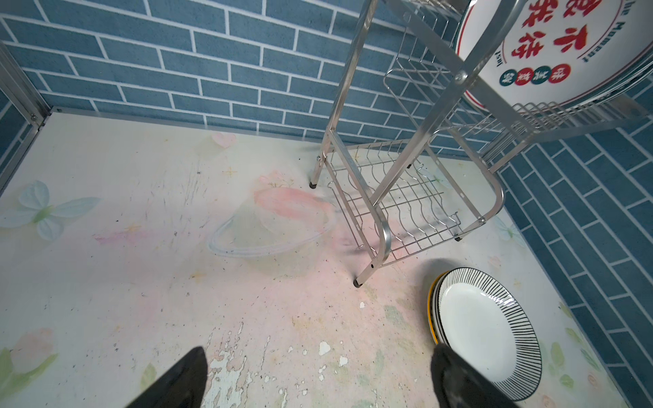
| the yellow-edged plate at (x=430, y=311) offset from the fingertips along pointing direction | 0.231 m |
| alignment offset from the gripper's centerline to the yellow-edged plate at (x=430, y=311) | 0.198 m right / 0.234 m down |
